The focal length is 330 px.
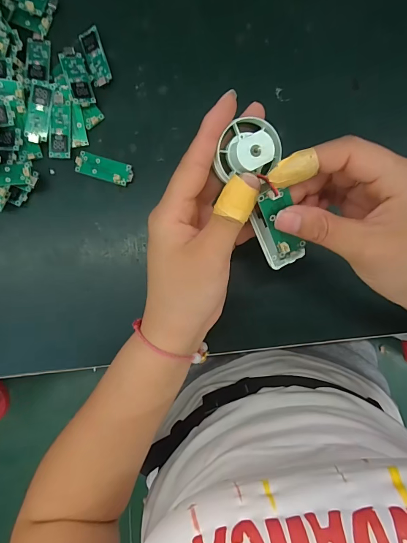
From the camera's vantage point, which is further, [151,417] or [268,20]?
[268,20]

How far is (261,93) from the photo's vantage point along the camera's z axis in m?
0.29

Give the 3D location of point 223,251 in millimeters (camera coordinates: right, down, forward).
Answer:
(12, -12, 191)

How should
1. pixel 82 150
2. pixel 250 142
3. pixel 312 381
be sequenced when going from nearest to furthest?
pixel 250 142 < pixel 82 150 < pixel 312 381

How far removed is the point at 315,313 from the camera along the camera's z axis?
11.37 inches

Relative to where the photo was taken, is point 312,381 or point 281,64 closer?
point 281,64

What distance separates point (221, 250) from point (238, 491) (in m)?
0.13

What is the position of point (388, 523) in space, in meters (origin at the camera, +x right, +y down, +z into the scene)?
(0.085, 0.115, 0.152)

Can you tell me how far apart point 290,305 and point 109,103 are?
9.53 inches

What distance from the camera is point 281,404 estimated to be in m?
0.32

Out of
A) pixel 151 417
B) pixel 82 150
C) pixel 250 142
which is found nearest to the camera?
pixel 250 142

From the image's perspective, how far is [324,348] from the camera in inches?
16.72

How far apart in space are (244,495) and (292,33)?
0.36 m

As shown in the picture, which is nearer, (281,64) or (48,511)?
(48,511)

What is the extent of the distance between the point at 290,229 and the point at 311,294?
11.7 cm

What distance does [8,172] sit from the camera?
0.912 ft

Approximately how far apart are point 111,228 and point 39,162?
0.09 m

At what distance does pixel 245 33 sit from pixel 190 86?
7.0 cm

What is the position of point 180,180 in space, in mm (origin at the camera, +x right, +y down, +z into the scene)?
(-13, -52, 189)

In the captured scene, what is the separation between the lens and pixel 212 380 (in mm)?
388

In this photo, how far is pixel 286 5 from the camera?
29.8cm

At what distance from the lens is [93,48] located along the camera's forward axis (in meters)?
0.29

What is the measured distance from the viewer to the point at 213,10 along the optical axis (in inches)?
11.63
